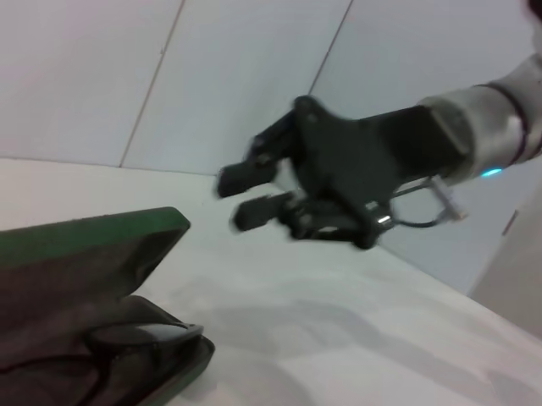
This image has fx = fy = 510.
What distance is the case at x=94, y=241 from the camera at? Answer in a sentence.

I'd say 22.0 cm.

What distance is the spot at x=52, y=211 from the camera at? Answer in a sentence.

I'd say 42.5 cm.

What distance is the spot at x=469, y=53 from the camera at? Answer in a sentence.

I'd say 78.2 cm.

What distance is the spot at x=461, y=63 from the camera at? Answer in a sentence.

I'd say 78.7 cm.

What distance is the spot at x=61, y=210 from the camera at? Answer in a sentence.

I'd say 43.6 cm.

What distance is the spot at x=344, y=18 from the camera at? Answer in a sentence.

I'd say 87.9 cm.

